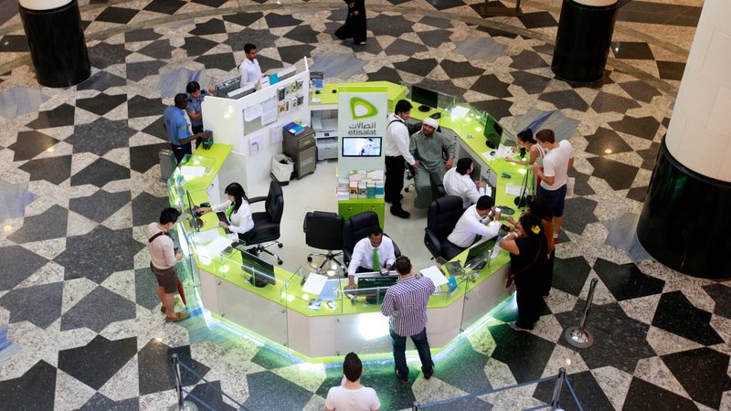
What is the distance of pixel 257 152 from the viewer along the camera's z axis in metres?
9.02

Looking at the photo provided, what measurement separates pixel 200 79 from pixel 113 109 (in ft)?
4.65

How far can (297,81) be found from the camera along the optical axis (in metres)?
9.11

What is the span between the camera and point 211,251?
23.0 ft

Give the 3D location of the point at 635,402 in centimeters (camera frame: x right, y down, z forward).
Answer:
(240, 175, 671)

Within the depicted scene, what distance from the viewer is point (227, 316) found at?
7145mm

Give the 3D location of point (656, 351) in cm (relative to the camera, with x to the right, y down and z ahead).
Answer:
(279, 140, 724)

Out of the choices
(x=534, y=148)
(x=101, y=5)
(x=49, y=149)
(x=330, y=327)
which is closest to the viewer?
(x=330, y=327)

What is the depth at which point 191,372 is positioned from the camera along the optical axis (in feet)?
22.4

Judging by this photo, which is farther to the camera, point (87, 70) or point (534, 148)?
point (87, 70)

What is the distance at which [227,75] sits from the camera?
1151 cm

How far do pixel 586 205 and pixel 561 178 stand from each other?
1428mm

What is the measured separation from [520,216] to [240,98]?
345 cm

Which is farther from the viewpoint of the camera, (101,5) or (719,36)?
(101,5)

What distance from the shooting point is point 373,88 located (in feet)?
26.4

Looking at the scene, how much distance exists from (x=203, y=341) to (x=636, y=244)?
490 cm

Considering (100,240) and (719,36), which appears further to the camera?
(100,240)

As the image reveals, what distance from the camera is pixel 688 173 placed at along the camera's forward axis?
765 cm

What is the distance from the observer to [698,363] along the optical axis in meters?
7.12

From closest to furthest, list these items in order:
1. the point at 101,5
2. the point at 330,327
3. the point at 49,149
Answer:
1. the point at 330,327
2. the point at 49,149
3. the point at 101,5

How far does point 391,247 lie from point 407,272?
97 centimetres

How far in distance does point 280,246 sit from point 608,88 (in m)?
6.07

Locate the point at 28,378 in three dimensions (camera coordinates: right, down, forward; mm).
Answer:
(-3021, 1554, 6777)
